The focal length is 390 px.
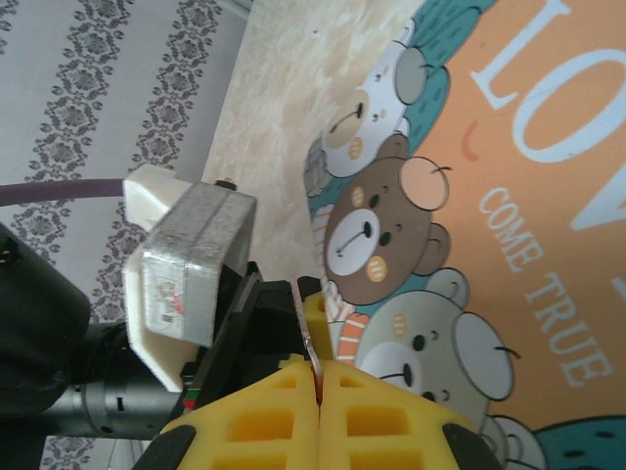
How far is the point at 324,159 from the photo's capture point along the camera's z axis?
0.16m

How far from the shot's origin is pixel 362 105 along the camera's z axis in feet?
0.49

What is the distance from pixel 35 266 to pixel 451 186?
0.16 m

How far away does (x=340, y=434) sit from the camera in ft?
0.20

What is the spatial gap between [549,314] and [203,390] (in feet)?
0.37

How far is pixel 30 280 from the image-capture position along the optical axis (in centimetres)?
14.7

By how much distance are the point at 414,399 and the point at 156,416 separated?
0.449 feet

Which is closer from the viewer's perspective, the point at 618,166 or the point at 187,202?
the point at 618,166

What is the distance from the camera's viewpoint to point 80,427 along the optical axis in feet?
0.58

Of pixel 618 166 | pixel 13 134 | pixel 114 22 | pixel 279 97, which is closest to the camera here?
pixel 618 166

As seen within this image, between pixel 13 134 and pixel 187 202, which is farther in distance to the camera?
pixel 13 134

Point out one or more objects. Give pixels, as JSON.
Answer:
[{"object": "thin pale silvery key", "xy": [305, 331]}]

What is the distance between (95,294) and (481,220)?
0.70m

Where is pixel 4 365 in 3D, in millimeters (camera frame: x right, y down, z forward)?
(-116, 48, 143)

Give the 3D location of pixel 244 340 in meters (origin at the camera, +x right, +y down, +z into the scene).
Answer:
(-0.029, 0.042, 0.159)

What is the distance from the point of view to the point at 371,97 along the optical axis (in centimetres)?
14.6

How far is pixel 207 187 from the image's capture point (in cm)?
13.5

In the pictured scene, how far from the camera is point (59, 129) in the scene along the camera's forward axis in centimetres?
59.2
